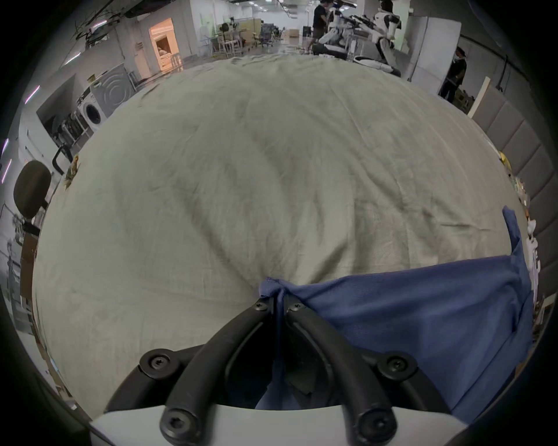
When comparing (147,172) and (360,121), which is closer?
(147,172)

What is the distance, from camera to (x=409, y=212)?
11.0 cm

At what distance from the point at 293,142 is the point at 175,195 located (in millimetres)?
114

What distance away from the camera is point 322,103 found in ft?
0.60

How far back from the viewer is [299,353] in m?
0.07

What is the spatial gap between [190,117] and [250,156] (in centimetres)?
14.1

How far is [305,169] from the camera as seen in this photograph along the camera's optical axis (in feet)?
0.41

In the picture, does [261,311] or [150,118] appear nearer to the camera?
[261,311]

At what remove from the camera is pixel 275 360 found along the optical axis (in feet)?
0.26

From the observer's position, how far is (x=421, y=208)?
0.11 m

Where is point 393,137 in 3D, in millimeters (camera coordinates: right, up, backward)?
(142, 107, -155)

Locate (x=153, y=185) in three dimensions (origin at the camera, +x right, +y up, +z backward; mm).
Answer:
(-119, 36, -126)

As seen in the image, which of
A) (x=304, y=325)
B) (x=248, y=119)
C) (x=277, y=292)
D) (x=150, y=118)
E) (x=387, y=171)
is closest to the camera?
(x=304, y=325)

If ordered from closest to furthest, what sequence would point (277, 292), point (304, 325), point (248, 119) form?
point (304, 325) < point (277, 292) < point (248, 119)

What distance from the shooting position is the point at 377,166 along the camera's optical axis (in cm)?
13.0

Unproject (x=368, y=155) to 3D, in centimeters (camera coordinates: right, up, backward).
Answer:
(8.5, 6.5, -13.6)

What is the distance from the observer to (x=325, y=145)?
139 millimetres

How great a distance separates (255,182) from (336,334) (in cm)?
11.0

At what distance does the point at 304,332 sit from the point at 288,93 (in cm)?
27.6

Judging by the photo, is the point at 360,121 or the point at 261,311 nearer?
the point at 261,311

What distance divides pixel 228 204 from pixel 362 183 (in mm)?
105

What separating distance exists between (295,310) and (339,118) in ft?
0.66

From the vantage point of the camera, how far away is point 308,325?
7.0 centimetres
